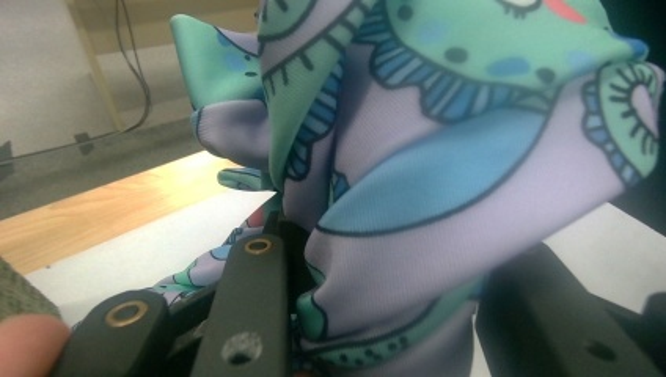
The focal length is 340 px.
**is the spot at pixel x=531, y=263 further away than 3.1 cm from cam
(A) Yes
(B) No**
(A) Yes

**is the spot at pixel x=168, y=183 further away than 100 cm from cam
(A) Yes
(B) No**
(B) No

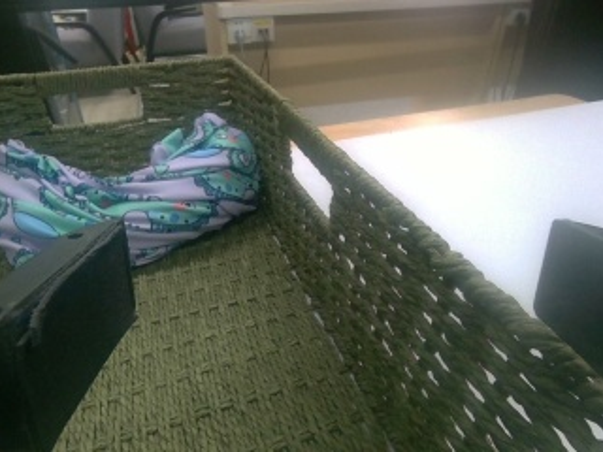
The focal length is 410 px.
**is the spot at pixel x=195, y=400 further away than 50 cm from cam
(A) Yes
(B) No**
(B) No

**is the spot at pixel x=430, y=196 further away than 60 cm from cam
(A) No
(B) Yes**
(A) No

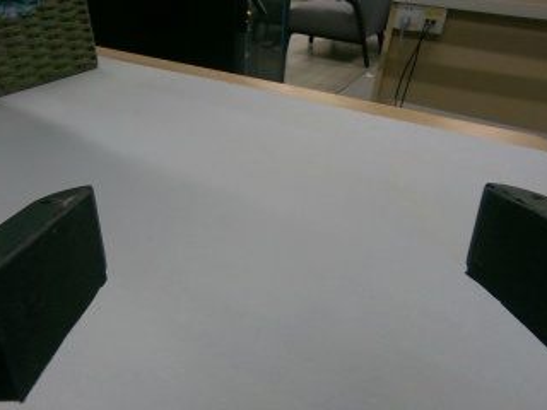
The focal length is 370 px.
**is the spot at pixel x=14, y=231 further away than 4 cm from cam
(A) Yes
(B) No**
(A) Yes

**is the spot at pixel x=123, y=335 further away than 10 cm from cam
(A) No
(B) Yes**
(B) Yes

